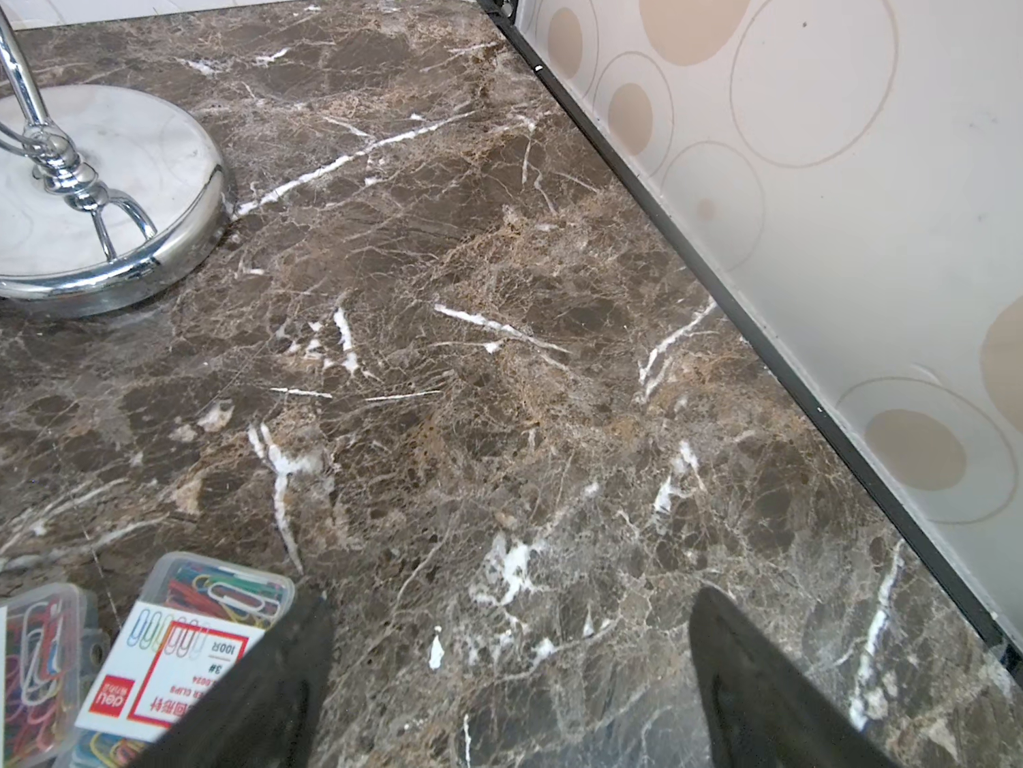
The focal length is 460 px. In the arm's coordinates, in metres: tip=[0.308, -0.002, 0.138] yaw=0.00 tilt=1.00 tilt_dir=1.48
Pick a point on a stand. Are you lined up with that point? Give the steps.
Stand: at (3, 234)
Spot straight below the gripper: (471, 630)
Offset right in the image ≈ -0.241 m
Offset up in the image ≈ 0.153 m
Image right, in the arm's axes = (cos(yaw), sin(yaw)) = (cos(0.00), sin(0.00)) = (1.000, 0.000)
Image up, in the arm's axes = (-sin(yaw), cos(yaw)) = (0.000, 1.000)
Move = offset right × image right + offset up × image up = -0.241 × (1.000, 0.000) + 0.153 × (0.000, 1.000) = (-0.241, 0.153) m
Goal = tip + move = (0.308, -0.002) + (-0.241, 0.153) = (0.067, 0.151) m
Distance to move = √((-0.241)² + 0.153²) = 0.285 m
Lined up (within 0.02 m)? 0.285 ≥ 0.02, so no
